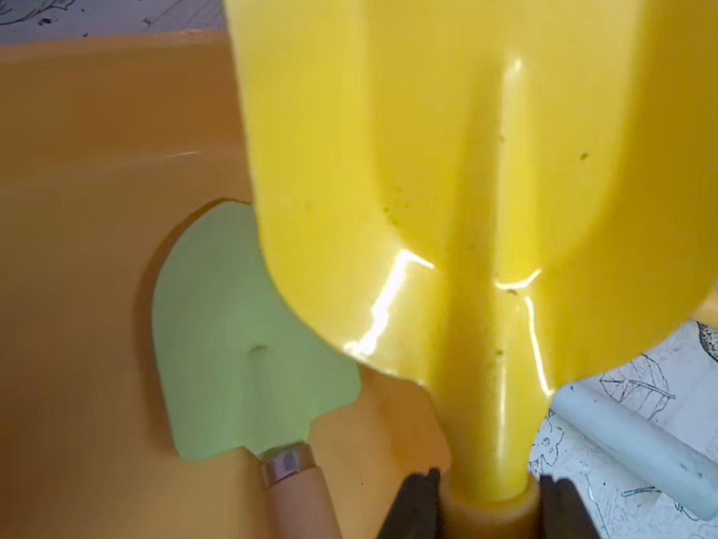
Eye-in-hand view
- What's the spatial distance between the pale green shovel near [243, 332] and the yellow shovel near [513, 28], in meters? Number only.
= 0.19
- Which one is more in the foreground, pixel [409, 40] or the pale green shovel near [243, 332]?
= pixel [409, 40]
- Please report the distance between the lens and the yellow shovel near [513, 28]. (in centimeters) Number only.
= 6
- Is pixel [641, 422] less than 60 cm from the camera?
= yes
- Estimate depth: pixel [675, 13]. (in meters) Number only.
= 0.06
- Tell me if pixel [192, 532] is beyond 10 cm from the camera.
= yes
